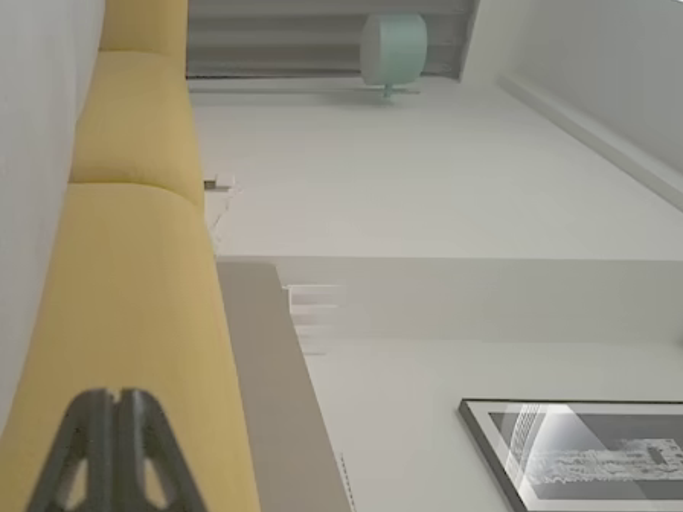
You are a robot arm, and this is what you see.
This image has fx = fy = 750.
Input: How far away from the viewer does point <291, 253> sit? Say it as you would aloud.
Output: Seven feet
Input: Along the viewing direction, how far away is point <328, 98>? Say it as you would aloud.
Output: Twelve feet
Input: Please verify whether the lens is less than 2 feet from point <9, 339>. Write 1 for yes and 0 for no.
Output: 0
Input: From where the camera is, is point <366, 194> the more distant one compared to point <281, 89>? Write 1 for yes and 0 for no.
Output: 0
